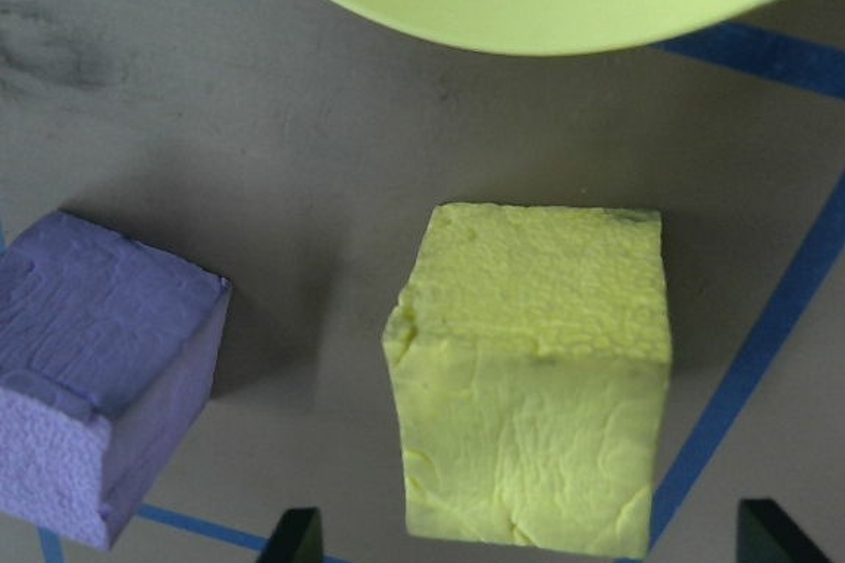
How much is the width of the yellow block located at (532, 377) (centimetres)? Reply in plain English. The width of the yellow block located at (532, 377) is 5.6 cm.
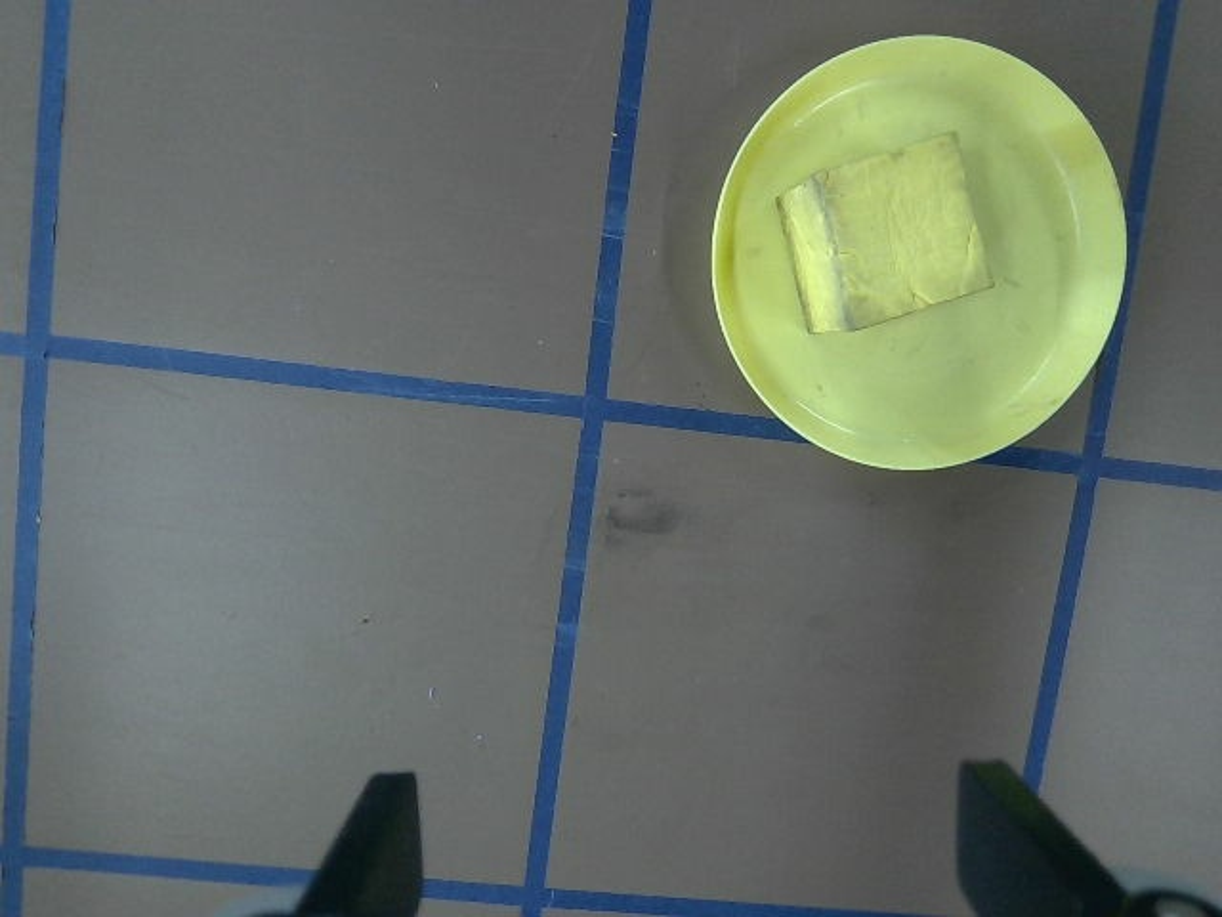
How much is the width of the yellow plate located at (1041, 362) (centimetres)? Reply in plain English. The width of the yellow plate located at (1041, 362) is 18.5 cm.
